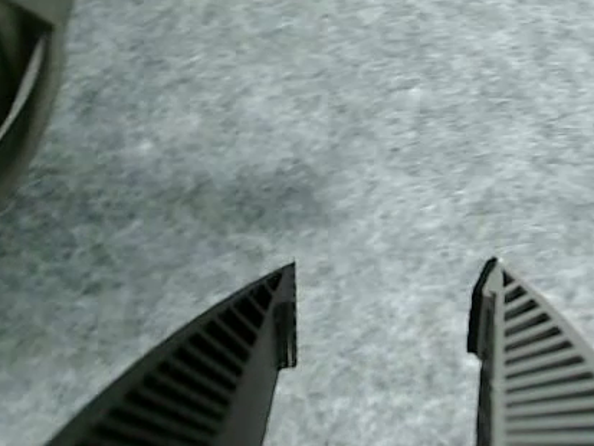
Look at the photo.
[INFO] depth order the surface at x=430, y=99 vs the surface at x=527, y=341 - farther: The surface at x=430, y=99
[INFO] distance from camera to the surface at x=489, y=72: 0.17 meters
[INFO] the surface at x=232, y=348 camera depth: 0.11 meters
[INFO] the surface at x=522, y=16 camera distance: 0.18 meters
[INFO] the surface at x=314, y=16 observed depth: 0.17 meters
[INFO] the surface at x=350, y=396 z distance from camera: 0.16 meters
[INFO] the surface at x=522, y=16 ↔ the surface at x=527, y=341 distance: 0.11 meters
